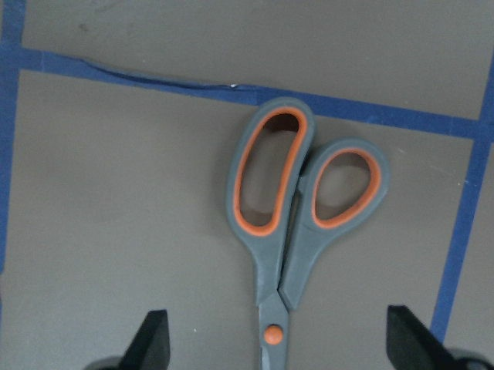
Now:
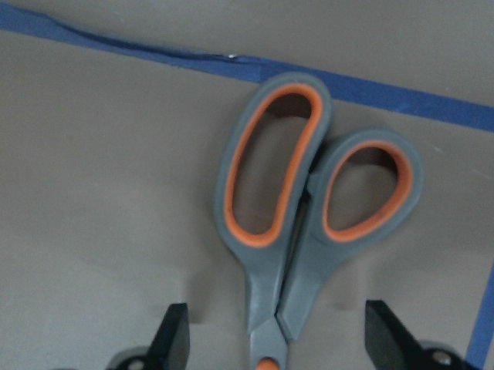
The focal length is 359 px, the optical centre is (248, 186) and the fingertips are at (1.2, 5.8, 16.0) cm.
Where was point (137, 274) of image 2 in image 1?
[164, 263]
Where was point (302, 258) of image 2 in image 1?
[297, 243]
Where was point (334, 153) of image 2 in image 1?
[318, 159]
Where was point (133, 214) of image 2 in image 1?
[159, 215]
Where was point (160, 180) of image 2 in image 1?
[180, 187]
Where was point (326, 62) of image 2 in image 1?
[309, 86]
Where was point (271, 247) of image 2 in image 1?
[272, 236]
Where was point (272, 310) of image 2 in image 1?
[275, 285]
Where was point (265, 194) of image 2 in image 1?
[265, 194]
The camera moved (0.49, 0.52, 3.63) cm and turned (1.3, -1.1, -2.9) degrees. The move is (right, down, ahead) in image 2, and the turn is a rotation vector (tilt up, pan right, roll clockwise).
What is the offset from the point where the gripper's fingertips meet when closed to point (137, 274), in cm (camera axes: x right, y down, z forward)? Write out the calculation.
In image 1: (164, 263)
Lens distortion: small
Corrected for the turn = (164, 263) rotated by (-1.3, 1.1, 2.9) degrees = (167, 267)
Shift in x = 167 - 137 = 30 px
Pixels from centre = 167 - 248 = -81 px
Depth = (focal length · move right - pixels from centre · move ahead) / shift = (359 · 0.49 - (-81) · 3.63) / 30 = (175.91 - (-294.03)) / 30 = 469.94 / 30 = 15.7 cm
Right of the camera = (x - centre x) · depth / focal length = (137 - 248) · 15.7 / 359 = -4.9 cm
Down from the camera = (y - centre y) · depth / focal length = (274 - 186) · 15.7 / 359 = 3.8 cm
From the fingertips = (right, down, depth) - fingertips = (-4.9, 3.8, 15.7) - (1.2, 5.8, 16.0) = (-6.1, -2.0, -0.3) cm
Would the fingertips close on that exact spot? no
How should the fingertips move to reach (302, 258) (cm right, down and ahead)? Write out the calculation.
In image 1: (297, 243)
Lens distortion: small
Corrected for the turn = (297, 243) rotated by (-1.3, 1.1, 2.9) degrees = (301, 254)
Shift in y = 254 - 258 = -4 px, too small to triangulate
Estimated depth ≈ 14.5 cm
Right of the camera = (x - centre x) · depth / focal length = (302 - 248) · 14.5 / 359 = 2.2 cm
Down from the camera = (y - centre y) · depth / focal length = (258 - 186) · 14.5 / 359 = 2.9 cm
From the fingertips = (right, down, depth) - fingertips = (2.2, 2.9, 14.5) - (1.2, 5.8, 16.0) = (1.0, -2.9, -1.5) cm
Would the fingertips close on that exact spot? no
